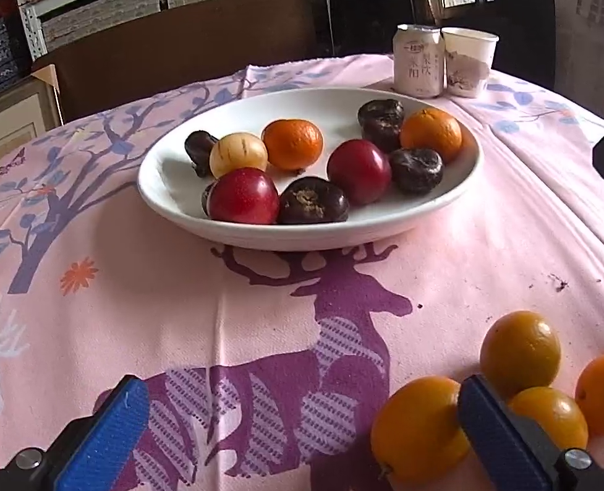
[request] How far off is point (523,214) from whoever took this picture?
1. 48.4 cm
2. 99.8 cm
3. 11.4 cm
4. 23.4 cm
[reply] 4
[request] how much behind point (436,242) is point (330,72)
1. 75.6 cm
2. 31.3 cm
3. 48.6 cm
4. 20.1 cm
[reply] 2
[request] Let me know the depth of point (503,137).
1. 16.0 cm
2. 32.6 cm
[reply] 2
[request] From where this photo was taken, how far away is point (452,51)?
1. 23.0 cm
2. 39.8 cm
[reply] 2
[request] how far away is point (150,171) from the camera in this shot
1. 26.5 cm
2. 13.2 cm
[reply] 1
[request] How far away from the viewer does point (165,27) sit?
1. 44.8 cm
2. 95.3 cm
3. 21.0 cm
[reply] 2
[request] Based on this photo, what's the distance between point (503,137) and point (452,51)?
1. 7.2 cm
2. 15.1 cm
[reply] 2
